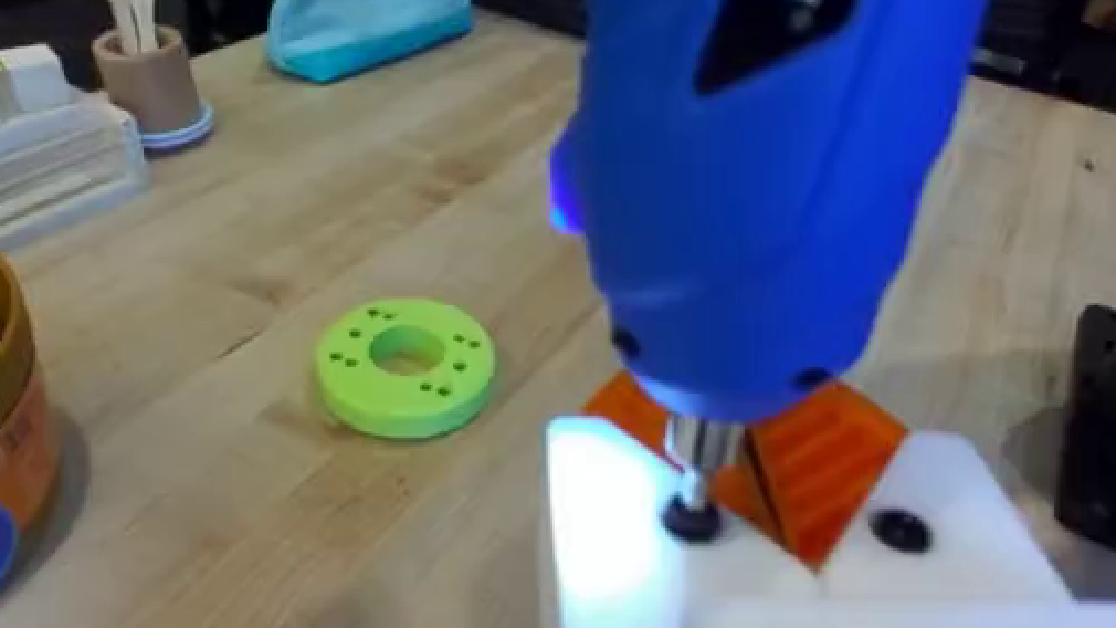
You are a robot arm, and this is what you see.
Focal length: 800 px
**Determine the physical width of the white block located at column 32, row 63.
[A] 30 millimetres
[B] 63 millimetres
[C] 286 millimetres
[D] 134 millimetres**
A

